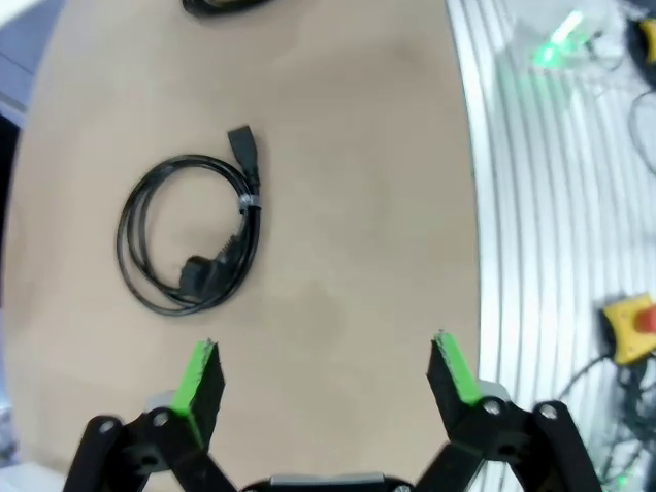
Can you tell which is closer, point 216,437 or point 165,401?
point 165,401

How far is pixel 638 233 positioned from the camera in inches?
17.15

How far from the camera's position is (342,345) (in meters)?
0.33

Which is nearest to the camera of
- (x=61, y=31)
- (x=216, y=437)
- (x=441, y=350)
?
(x=441, y=350)

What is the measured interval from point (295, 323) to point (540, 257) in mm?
345

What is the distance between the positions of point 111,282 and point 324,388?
251 millimetres

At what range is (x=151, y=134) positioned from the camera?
0.37 m

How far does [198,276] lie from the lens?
1.020ft

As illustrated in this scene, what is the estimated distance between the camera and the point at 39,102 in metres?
0.41

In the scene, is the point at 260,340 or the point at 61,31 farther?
the point at 61,31

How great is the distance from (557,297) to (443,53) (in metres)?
0.35

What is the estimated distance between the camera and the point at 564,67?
18.39 inches

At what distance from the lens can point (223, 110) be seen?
1.205ft

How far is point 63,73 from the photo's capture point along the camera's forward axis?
0.41 metres

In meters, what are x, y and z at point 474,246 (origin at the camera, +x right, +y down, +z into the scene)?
(0.134, 0.000, 0.324)

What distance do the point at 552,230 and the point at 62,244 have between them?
0.64 m

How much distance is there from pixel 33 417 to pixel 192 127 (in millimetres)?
441

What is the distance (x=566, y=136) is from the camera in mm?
466

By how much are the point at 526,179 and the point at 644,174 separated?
23.9 cm

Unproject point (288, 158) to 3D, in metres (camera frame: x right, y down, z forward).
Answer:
(-0.038, -0.084, 0.352)

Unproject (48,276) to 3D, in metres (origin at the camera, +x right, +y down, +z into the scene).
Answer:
(-0.344, 0.037, 0.371)

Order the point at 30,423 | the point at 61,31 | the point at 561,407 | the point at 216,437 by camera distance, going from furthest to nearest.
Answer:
the point at 61,31 → the point at 30,423 → the point at 216,437 → the point at 561,407

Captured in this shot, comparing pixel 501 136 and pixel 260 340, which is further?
pixel 501 136
